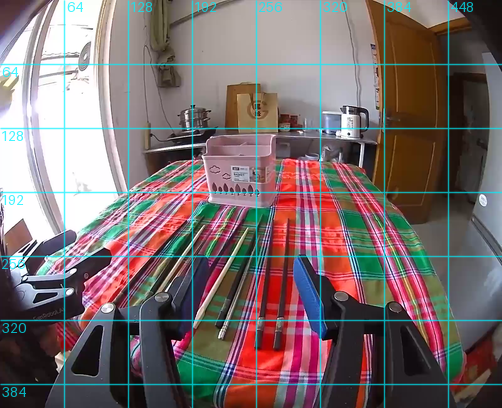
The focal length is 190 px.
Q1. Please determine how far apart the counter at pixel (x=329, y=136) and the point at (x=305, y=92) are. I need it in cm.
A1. 55.3cm

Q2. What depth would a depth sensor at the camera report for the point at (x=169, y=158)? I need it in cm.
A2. 157.5cm

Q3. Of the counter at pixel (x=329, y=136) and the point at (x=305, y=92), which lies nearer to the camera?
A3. The counter at pixel (x=329, y=136)

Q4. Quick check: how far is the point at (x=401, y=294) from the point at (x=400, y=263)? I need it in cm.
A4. 5.8cm

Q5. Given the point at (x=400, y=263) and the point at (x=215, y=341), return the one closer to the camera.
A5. The point at (x=215, y=341)

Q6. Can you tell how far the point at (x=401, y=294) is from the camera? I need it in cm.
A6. 17.4cm

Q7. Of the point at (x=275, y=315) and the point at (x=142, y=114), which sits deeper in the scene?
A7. The point at (x=142, y=114)

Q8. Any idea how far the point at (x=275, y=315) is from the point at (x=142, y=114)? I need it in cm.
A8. 173.0cm

